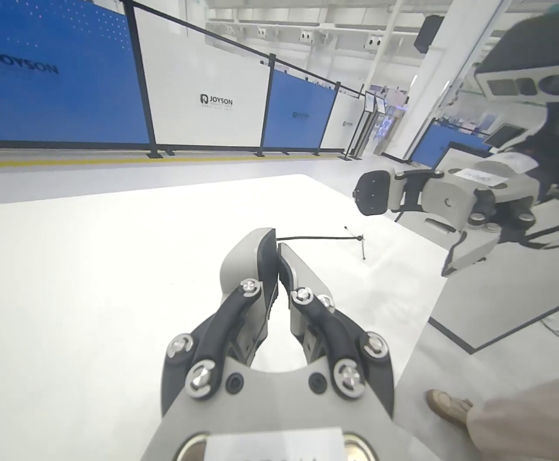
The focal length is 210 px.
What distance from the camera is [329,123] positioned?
3.25 m

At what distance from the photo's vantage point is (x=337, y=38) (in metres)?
3.83

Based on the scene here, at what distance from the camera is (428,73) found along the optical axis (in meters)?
3.24

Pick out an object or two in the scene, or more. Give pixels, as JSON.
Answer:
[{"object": "zip tie", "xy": [319, 237]}]

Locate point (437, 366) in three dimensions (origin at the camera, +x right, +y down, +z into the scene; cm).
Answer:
(80.5, 61.4, 97.3)

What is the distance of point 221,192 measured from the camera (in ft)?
1.73

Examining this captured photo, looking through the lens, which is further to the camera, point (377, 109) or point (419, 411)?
point (377, 109)

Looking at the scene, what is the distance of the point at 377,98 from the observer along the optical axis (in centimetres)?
334.1

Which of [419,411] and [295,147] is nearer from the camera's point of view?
[419,411]

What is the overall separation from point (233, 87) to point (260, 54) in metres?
0.49

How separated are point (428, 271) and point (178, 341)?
0.52 metres

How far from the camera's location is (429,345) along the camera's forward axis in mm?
1065

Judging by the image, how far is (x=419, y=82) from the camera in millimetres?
3366

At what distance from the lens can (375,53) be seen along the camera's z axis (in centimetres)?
370.7

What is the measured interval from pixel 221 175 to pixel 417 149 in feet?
12.80

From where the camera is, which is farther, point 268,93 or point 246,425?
point 268,93

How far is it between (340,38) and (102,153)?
188.03 inches

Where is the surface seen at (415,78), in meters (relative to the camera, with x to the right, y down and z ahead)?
(2.421, -2.943, 3.399)
